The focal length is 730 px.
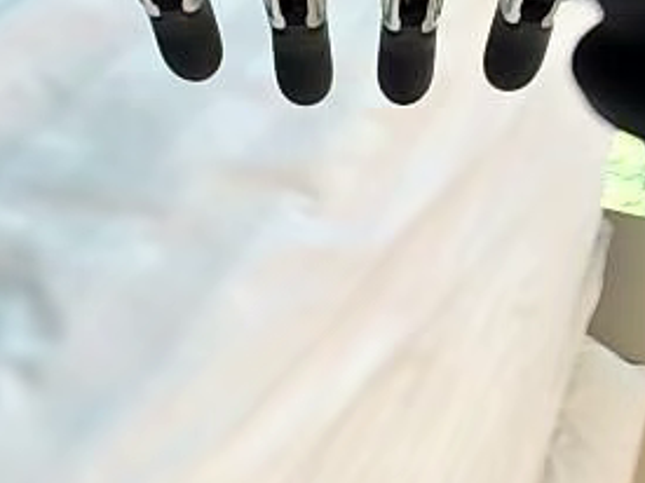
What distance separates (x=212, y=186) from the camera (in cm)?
27.6

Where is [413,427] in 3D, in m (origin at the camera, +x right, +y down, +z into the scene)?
(0.061, 0.124, 0.479)

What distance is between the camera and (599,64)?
61mm

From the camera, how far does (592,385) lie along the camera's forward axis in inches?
39.26

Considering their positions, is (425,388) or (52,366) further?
(425,388)

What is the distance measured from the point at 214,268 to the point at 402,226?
0.12m

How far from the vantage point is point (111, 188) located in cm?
26.7

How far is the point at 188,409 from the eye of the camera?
255 mm

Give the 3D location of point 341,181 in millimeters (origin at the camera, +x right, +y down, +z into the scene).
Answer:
(8, -25, 304)

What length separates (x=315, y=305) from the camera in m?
0.29

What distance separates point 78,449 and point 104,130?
0.366 feet

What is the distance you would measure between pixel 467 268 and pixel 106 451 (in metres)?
0.30

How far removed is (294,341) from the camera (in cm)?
28.7

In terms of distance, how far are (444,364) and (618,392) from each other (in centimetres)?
60.8

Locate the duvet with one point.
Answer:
(116,434)

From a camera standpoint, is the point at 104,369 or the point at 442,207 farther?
the point at 442,207

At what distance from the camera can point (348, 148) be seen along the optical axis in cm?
31.0
